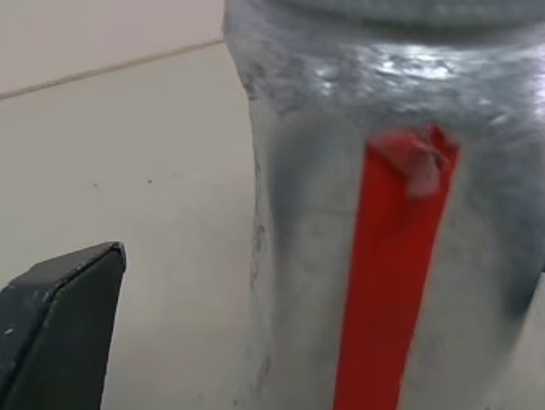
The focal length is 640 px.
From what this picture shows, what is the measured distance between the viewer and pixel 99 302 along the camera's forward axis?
0.295 feet

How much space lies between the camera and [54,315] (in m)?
0.072

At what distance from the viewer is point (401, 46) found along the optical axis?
0.067 m

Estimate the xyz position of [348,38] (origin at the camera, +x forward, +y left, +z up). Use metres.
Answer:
(0.068, -0.008, 0.018)

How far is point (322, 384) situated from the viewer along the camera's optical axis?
3.90 inches

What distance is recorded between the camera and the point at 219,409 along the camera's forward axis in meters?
0.136

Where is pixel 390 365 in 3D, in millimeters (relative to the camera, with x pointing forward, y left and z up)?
(93, -17, -24)

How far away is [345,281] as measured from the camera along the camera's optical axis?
8.5 centimetres

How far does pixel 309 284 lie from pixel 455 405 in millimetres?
36

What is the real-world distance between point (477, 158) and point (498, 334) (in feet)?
0.118

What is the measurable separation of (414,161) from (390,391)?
4.1 cm

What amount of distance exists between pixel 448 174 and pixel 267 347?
0.049 metres

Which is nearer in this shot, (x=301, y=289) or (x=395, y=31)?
(x=395, y=31)

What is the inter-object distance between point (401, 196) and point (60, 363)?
0.044 metres

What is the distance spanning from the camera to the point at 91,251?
96mm

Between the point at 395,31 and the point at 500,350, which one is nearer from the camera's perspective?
the point at 395,31

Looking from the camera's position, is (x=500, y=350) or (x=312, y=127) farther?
(x=500, y=350)

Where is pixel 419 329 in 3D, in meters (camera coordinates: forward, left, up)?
(0.088, -0.021, -0.018)

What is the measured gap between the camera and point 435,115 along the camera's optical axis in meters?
0.070

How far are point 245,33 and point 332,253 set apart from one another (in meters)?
0.030

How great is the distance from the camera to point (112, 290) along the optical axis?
0.097m
